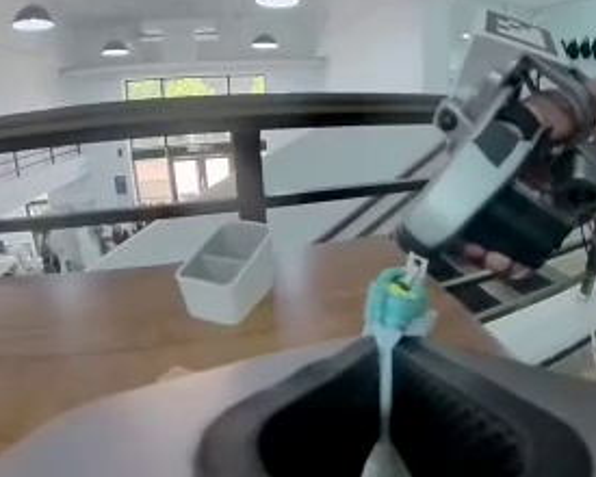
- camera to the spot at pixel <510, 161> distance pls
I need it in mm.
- 129 millimeters.
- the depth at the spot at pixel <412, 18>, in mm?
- 2763 millimeters.
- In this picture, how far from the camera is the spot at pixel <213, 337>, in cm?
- 40.5 centimeters.
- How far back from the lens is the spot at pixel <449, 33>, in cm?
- 284.4 centimeters.
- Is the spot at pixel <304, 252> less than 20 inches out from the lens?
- No.
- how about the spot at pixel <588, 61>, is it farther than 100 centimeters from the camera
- Yes.
